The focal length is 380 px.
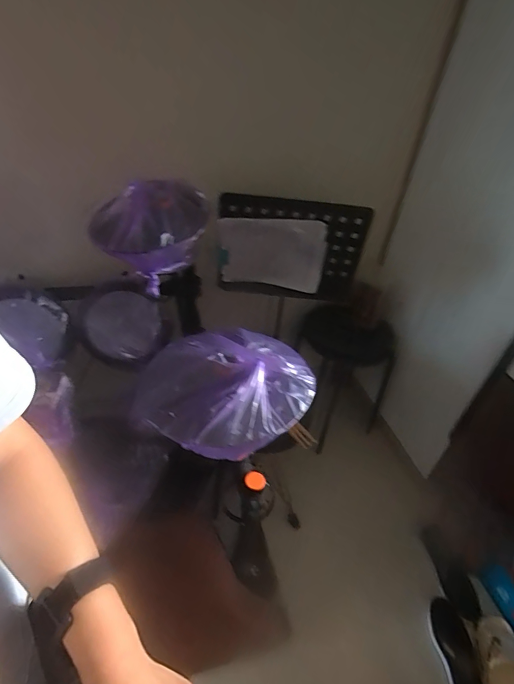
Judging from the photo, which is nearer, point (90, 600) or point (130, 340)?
point (90, 600)

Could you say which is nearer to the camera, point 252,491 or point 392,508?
point 252,491

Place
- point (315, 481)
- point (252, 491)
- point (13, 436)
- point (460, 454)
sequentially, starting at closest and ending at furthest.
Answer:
1. point (13, 436)
2. point (252, 491)
3. point (460, 454)
4. point (315, 481)

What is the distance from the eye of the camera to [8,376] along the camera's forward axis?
0.969ft

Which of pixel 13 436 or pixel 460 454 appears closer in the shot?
pixel 13 436

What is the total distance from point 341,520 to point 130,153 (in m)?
1.402

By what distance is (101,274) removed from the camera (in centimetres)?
105.0

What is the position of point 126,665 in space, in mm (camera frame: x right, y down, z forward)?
(-98, 245, 288)

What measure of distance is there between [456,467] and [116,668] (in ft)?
4.235

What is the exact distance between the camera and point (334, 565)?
139.3cm

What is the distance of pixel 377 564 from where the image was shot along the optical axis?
1.343 metres

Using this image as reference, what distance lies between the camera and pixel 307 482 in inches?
59.97

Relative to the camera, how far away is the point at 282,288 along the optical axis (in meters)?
1.168

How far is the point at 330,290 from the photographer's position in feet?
3.868

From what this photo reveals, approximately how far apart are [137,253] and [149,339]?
1.141ft

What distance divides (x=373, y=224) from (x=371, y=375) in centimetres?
64.8

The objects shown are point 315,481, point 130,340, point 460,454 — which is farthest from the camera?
point 315,481

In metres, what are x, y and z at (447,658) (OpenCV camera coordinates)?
(0.501, 0.834, 1.001)

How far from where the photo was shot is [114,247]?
28.45 inches

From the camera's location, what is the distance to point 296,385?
628mm

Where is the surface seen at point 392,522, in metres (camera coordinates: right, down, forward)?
(0.488, 0.652, 1.376)

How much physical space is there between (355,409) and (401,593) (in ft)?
2.095

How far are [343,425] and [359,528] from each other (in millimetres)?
381
